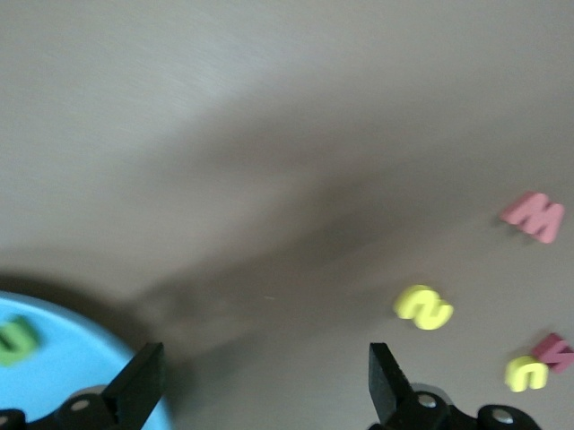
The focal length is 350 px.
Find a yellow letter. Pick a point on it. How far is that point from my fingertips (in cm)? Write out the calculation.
Where the fingertips would meet: pixel (268, 350), depth ≈ 16.4 cm
Yellow letter: pixel (523, 366), depth ≈ 24.3 cm
Forward = object depth - fingertip depth = 24.3 - 16.4 = 7.9 cm
Right of the fingertips ≈ 17.5 cm
Down from the fingertips ≈ 4.2 cm
Distance = √(forward² + right² + down²) = √(7.9² + 17.5² + 4.2²) = 19.7 cm
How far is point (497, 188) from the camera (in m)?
0.205
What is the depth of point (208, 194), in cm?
18.7
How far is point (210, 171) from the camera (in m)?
0.184
